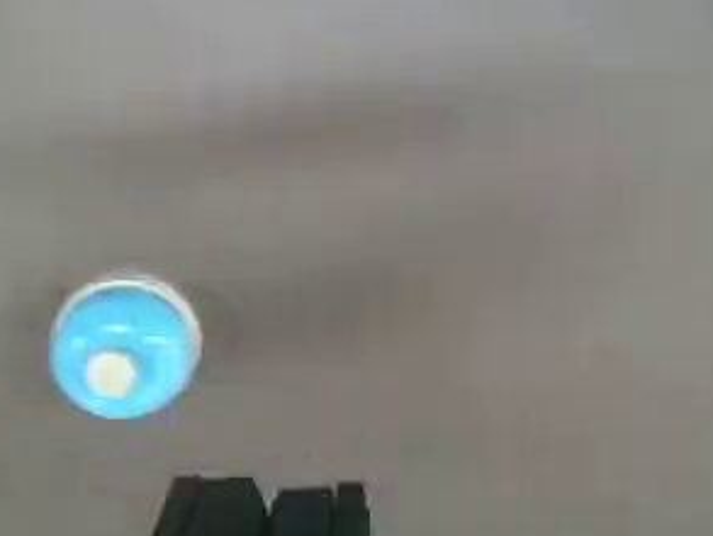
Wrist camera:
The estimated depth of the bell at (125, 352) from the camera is 39.3 centimetres.
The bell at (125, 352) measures 6.4 centimetres across.
